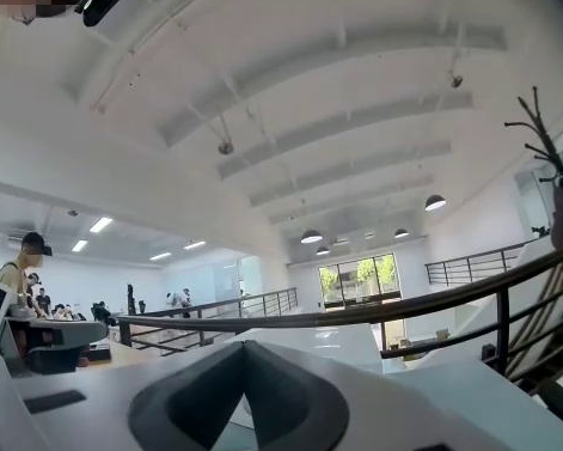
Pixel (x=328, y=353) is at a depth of 1.1 feet.
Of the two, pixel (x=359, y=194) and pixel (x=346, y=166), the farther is pixel (x=359, y=194).
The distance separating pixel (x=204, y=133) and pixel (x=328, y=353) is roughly 10.8 feet.
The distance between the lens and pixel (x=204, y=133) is 8.9 feet.
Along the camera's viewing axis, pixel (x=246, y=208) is 16.0 feet out.
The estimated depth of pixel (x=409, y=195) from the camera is 17.1 feet.
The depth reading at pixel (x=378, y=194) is 16.6 feet.
